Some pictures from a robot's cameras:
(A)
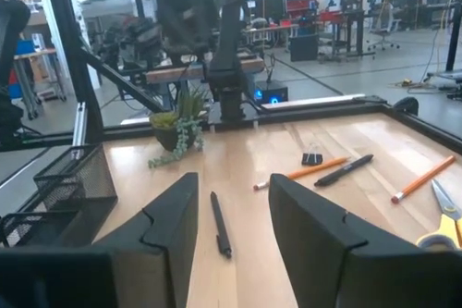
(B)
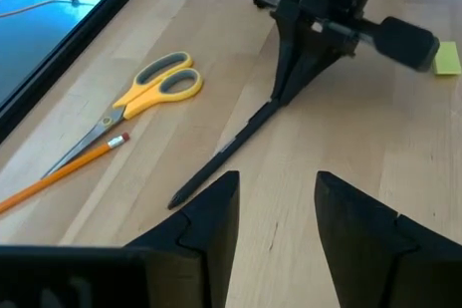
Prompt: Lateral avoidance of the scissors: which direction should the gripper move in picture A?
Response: left

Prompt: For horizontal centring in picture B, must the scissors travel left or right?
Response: right

